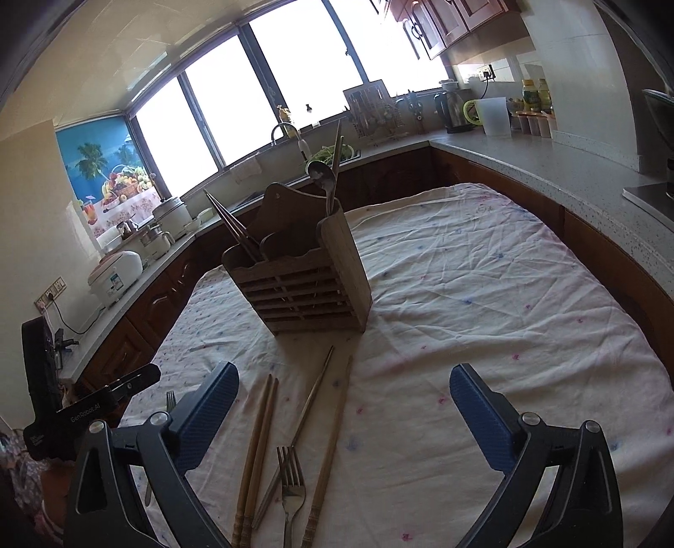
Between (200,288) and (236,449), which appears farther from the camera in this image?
(200,288)

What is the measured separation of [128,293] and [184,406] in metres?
1.372

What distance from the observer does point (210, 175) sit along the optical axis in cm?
186.5

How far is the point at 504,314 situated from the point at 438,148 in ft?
3.218

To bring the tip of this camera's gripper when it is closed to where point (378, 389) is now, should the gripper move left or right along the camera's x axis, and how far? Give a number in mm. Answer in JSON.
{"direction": "right", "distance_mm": 34}

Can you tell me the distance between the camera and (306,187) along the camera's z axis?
122.7 cm

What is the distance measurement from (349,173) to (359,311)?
3.459 ft

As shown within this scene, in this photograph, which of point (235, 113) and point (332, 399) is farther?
point (235, 113)

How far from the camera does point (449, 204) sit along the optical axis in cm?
48.0

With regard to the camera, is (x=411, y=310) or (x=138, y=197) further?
(x=138, y=197)

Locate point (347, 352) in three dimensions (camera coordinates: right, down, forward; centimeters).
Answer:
(0.6, 7.1, 28.7)

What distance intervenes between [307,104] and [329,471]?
6.457 ft

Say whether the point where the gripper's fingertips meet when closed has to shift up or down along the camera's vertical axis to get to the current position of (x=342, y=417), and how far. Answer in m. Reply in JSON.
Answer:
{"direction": "down", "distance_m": 0.083}

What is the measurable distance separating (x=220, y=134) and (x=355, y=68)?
118.7 centimetres

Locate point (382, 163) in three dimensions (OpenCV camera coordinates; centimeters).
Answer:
(19.2, -60.1, 113.2)

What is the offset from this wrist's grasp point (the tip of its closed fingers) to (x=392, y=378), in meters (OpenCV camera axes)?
(0.047, 0.050, 0.108)

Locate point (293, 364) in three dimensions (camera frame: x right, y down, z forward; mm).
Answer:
(-59, 91, 301)

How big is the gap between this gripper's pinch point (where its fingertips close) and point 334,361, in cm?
16.0

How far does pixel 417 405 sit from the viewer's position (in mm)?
204

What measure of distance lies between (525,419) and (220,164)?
2.319 m

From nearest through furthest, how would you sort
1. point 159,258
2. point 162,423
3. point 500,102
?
1. point 162,423
2. point 500,102
3. point 159,258

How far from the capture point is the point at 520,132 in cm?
71.3

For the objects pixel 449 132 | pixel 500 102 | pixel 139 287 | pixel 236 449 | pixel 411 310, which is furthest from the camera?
pixel 449 132

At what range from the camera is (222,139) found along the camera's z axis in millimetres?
1716

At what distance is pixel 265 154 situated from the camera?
5.272ft

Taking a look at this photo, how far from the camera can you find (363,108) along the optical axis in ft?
4.157

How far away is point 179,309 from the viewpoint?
1.168 meters
